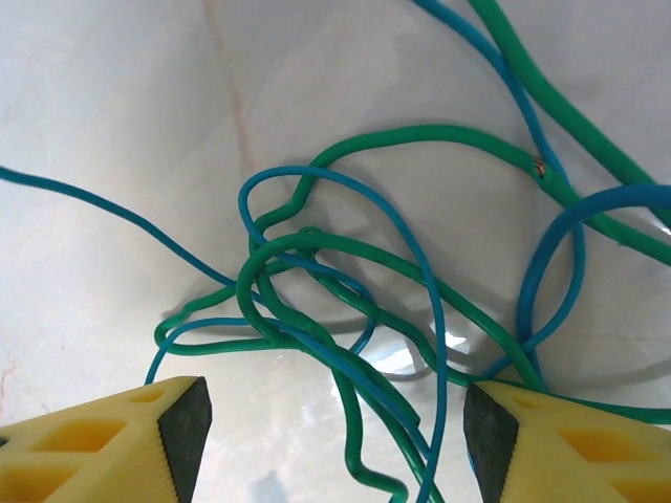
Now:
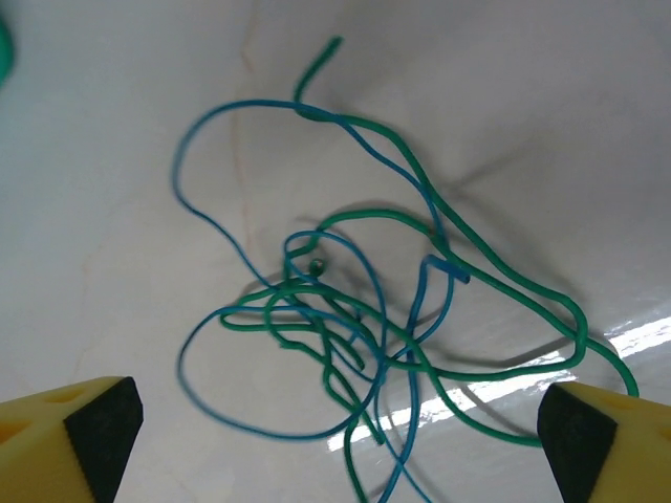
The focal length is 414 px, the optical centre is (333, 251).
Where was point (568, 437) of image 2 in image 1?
on the gripper
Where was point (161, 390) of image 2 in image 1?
hidden
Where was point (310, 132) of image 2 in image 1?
out of view
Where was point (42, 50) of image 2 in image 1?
out of view
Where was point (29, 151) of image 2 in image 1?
out of view
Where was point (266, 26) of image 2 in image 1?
out of view
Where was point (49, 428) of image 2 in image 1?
on the gripper
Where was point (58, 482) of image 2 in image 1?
on the gripper
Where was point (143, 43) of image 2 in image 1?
out of view
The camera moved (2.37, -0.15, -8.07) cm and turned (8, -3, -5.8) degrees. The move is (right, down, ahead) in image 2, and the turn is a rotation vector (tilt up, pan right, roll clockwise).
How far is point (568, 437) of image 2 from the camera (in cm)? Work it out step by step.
Same point in image 1: it moves with the camera, so can't triangulate
Depth by eye ~ 8.3 cm
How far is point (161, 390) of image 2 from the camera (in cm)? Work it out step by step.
Same point in image 1: hidden, so can't triangulate
Depth by eye ~ 21.1 cm
